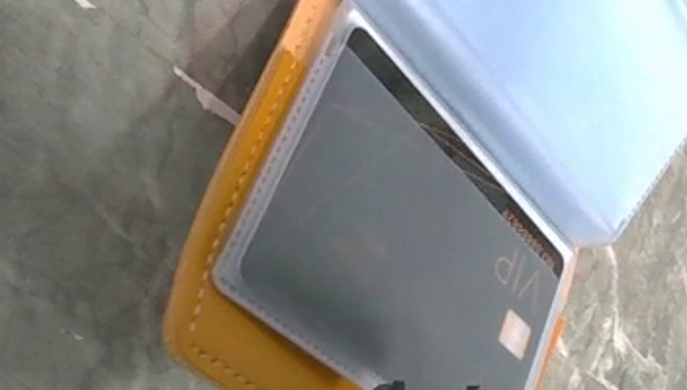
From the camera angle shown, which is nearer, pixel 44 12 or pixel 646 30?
pixel 44 12

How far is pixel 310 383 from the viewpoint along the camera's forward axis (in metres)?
0.148

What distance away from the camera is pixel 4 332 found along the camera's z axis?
0.149 metres

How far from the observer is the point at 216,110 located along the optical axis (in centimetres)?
16.3

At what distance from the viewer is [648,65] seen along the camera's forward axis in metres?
0.200

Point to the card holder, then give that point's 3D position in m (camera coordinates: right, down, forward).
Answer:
(231, 341), at (-0.018, 0.024, 0.139)

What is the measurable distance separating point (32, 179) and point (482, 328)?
90 mm

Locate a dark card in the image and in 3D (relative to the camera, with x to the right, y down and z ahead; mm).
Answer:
[396, 234], at (10, 8, 162)

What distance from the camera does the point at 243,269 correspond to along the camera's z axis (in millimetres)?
139

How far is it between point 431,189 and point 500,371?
0.043 meters

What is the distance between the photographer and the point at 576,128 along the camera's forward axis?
0.633 feet

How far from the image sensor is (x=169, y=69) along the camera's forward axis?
15.7 cm

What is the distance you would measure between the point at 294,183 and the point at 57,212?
0.040 m

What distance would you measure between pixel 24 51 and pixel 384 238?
6.6cm

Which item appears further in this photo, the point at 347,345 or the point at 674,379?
the point at 674,379

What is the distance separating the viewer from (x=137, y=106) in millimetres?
156

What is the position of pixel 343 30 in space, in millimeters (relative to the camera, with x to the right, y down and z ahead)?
(1, -29, 160)

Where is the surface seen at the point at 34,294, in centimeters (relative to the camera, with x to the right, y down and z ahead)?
(-5.2, 1.7, 15.1)

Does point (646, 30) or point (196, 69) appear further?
point (646, 30)
